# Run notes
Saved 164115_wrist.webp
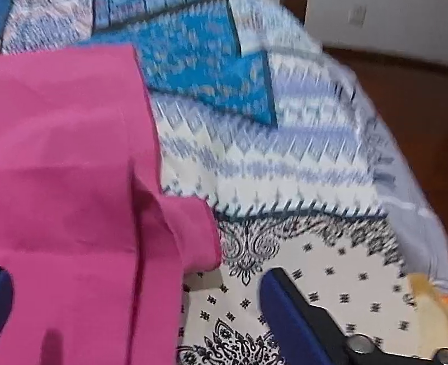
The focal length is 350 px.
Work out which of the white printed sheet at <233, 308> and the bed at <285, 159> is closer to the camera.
white printed sheet
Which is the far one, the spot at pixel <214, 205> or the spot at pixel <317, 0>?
spot at pixel <317, 0>
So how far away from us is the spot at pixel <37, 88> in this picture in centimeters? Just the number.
26.1
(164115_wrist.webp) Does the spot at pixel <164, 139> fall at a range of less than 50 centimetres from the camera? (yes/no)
Yes.
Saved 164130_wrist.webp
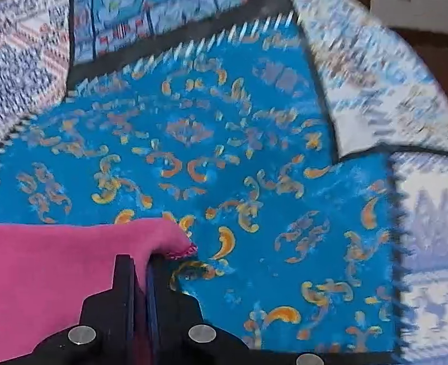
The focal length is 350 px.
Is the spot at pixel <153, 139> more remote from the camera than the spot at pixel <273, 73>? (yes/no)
No.
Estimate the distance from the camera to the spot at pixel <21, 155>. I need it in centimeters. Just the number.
17.2
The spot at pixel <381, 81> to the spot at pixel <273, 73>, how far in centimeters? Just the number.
8.3
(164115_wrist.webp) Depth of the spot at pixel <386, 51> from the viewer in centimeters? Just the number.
169.0
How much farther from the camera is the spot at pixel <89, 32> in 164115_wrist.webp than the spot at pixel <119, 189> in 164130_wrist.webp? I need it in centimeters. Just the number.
35.9
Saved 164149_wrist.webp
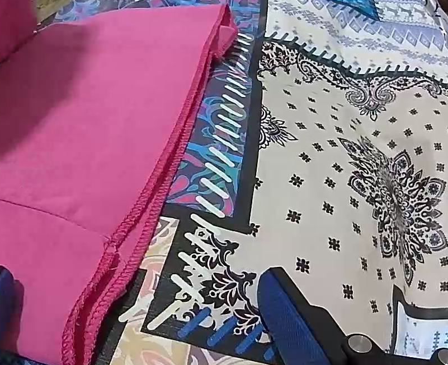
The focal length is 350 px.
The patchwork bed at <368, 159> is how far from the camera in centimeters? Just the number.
21.5
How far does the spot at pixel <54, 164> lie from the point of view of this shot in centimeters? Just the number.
13.1
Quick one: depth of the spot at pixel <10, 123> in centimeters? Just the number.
14.3
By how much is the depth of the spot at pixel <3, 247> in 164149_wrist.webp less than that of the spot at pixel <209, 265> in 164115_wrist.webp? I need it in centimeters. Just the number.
9.9
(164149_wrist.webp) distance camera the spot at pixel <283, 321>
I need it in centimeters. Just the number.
9.7
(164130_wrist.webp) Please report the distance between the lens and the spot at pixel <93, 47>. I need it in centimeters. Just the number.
32.4
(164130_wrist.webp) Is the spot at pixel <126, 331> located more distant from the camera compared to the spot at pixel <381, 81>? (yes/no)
No.
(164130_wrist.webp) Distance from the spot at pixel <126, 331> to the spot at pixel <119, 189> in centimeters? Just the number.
9.0
